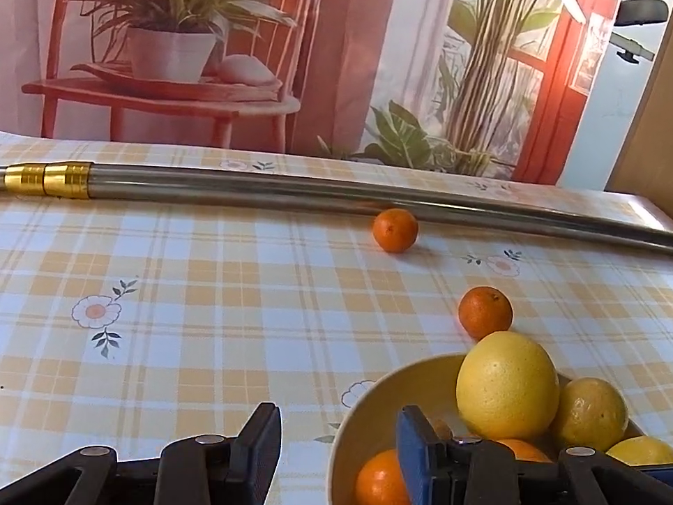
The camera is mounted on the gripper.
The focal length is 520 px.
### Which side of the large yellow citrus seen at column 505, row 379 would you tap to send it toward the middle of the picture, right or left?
right

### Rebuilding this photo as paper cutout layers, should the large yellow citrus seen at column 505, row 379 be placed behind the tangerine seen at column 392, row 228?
no

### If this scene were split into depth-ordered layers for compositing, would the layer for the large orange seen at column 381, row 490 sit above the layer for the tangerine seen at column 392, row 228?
yes

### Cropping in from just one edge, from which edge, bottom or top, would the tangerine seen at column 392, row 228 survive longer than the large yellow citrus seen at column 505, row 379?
bottom

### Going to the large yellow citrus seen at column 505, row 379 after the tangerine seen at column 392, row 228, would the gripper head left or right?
right

